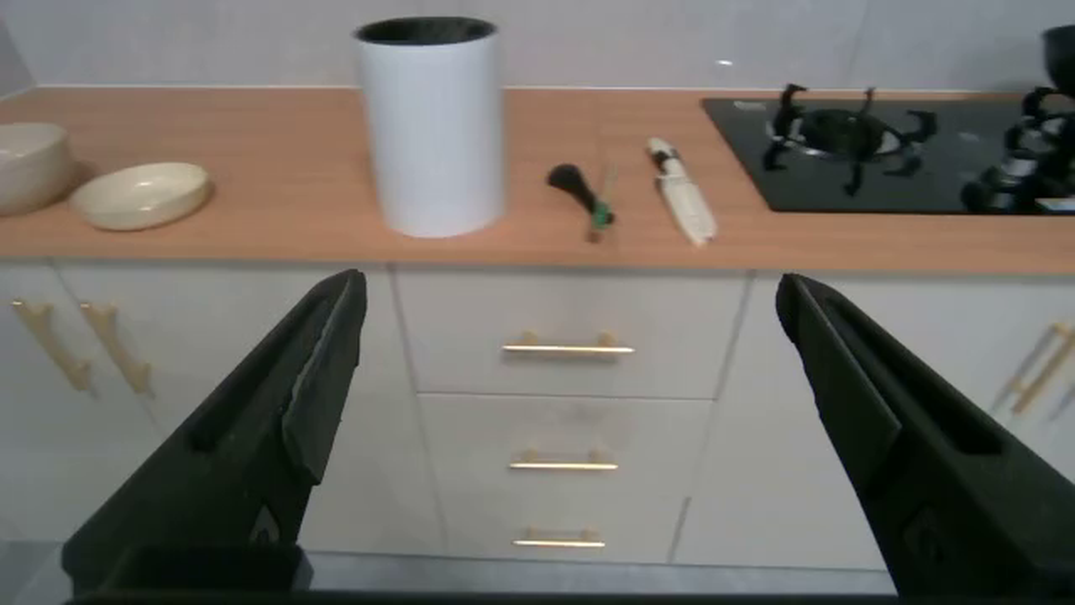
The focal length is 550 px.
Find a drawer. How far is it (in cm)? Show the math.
Location: (662, 311)
Endpoints: (407, 328), (730, 336)
Span in pixels = √((730 − 407)² + (336 − 328)²) = 323 px
Physical span ≈ 36.1 cm
Distance from the camera = focal length × physical span ÷ span in pixels = 550 × 36.1 ÷ 323 = 61.5 cm
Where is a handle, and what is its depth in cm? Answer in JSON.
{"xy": [36, 316], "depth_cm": 62.5}
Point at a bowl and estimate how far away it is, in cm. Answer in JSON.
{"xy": [106, 204], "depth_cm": 60.9}
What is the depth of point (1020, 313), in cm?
58.4
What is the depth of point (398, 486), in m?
0.813
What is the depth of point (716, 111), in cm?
85.7
